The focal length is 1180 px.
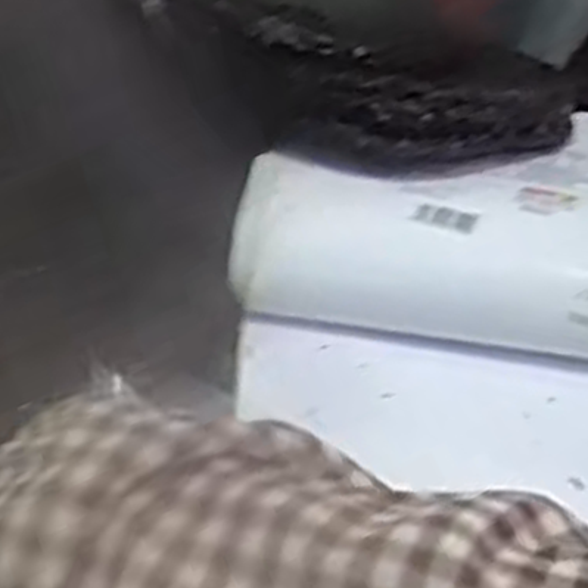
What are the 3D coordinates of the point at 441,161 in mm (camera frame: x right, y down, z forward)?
(82, -75, 669)

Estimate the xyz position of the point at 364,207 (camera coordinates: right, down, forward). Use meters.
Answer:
(0.039, -0.049, 0.662)

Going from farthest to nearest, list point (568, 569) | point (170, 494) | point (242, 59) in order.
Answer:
point (242, 59)
point (170, 494)
point (568, 569)

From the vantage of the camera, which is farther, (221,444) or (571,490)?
(571,490)

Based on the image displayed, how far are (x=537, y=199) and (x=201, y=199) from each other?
0.18m

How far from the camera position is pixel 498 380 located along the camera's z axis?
0.64m

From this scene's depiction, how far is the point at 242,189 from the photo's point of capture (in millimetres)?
669

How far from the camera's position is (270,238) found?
656 mm

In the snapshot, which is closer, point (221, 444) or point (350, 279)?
point (221, 444)

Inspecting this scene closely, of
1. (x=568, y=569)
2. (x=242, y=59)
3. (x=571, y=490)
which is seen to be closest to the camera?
(x=568, y=569)

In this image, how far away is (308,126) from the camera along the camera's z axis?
0.67 metres

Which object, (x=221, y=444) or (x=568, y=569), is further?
(x=221, y=444)

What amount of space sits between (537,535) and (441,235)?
0.36 m

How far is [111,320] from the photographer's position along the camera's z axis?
0.64 meters

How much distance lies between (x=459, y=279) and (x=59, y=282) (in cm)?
21.5

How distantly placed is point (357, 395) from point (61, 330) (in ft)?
0.53

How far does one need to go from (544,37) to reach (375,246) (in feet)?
0.85

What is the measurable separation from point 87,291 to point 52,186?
0.06m

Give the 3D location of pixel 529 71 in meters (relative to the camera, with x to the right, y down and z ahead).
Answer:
(0.149, -0.141, 0.754)

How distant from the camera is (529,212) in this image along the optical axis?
655 millimetres

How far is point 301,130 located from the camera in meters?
0.67

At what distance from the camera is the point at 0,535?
29.8cm

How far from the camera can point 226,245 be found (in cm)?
65.5
